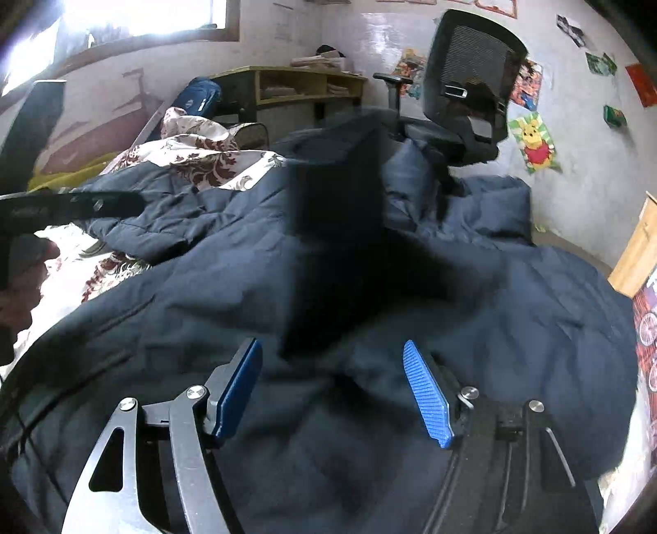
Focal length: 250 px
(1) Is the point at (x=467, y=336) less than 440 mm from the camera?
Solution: Yes.
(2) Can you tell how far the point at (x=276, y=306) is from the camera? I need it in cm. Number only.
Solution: 19.5
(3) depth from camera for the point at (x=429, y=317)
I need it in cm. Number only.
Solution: 19.6
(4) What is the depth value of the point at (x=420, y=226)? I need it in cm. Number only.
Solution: 30.2
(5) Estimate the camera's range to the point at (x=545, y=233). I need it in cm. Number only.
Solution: 130.1
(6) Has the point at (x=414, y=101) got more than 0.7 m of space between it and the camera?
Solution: Yes.
